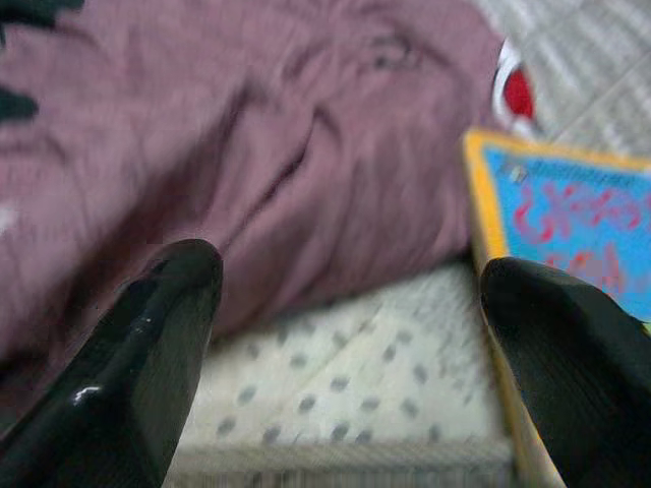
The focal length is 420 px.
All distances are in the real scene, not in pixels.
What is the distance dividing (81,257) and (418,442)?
0.146 metres

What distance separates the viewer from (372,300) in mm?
213

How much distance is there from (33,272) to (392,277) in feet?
0.488

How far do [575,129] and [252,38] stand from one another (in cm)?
27.2

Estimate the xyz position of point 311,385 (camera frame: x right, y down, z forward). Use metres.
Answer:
(-0.008, 0.063, 0.183)

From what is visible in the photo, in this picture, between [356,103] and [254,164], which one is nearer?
[254,164]

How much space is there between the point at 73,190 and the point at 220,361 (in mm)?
95

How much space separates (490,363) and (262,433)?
0.365 ft

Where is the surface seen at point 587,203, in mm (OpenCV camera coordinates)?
(150, -24, 238)

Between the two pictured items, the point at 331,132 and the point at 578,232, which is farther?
the point at 578,232

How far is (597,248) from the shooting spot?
221 mm

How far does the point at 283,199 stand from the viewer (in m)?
0.156

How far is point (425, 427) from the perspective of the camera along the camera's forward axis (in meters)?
0.175

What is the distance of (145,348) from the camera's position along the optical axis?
0.198 feet

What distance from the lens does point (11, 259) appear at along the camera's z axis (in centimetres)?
11.9

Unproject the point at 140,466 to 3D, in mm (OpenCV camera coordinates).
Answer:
(-29, 34, 63)

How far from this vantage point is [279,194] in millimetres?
156

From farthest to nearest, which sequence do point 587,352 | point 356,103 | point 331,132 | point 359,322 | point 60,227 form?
point 356,103 > point 359,322 > point 331,132 > point 60,227 > point 587,352

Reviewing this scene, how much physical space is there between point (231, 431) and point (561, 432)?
0.437 ft

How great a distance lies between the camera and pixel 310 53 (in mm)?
273

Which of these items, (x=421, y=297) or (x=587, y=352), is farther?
(x=421, y=297)

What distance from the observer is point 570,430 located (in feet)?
0.225

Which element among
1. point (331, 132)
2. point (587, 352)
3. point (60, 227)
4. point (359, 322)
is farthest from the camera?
point (359, 322)
